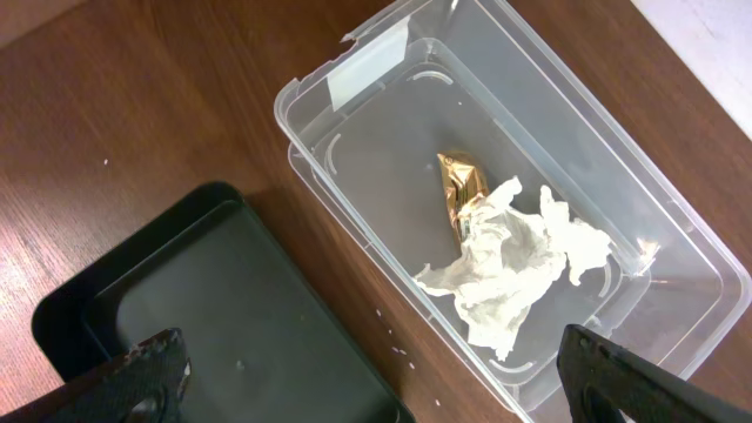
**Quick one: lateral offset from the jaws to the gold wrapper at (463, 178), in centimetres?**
right 7.5

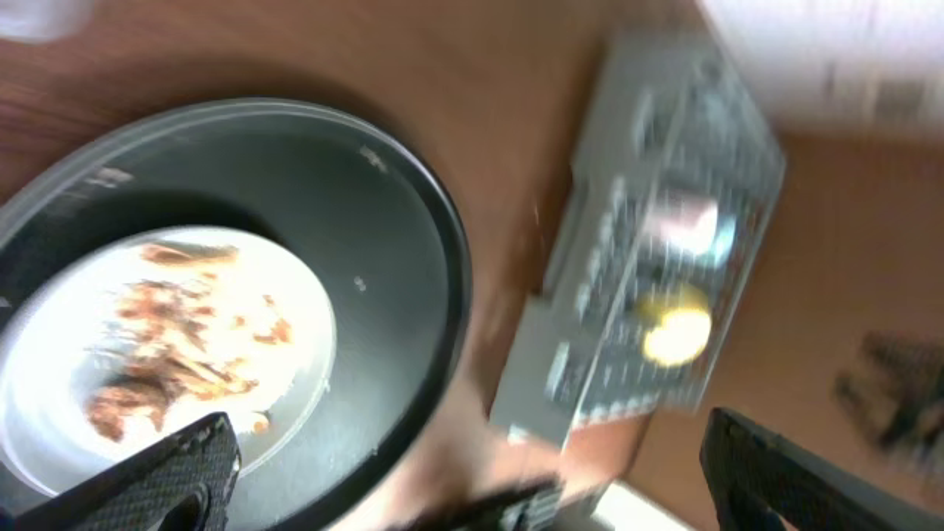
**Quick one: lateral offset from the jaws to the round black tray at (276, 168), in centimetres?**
left 13.0

